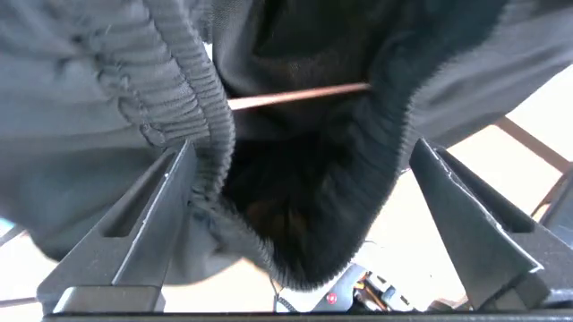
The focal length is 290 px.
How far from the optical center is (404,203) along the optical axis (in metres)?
1.279

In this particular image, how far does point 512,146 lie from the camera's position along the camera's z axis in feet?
4.673

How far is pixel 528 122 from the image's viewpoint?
1.349m

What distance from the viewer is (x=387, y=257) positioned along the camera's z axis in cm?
95.2

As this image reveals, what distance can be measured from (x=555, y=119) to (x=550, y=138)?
0.341ft

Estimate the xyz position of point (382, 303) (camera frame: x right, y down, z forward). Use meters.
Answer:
(0.328, 0.469, 0.949)

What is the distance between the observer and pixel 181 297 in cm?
113.4

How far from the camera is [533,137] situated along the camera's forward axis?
1366 mm

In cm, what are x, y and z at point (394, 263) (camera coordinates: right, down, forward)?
(36.3, 33.2, 94.2)

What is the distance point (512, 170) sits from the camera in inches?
54.13

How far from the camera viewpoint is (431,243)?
1235mm

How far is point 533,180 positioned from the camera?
1.357m

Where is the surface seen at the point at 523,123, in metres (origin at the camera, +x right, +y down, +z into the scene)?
(1.150, -0.182, 1.370)
